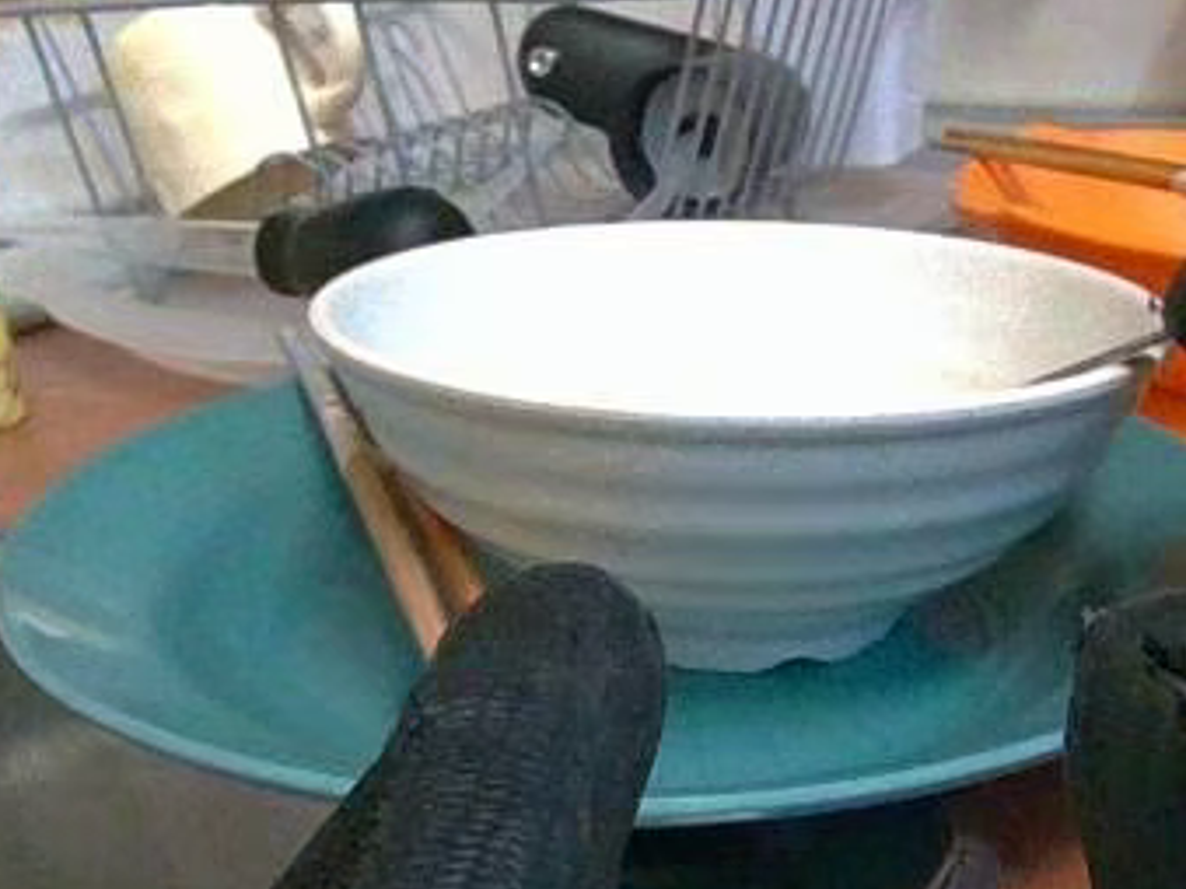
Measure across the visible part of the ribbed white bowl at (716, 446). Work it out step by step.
Real span ≈ 12.1 cm
Opposite edges: (383, 446), (1103, 446)
Span in the image = 1103 − 383 = 720 px
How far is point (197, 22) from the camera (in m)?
0.54
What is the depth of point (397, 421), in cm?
23.1
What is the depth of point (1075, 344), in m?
0.29
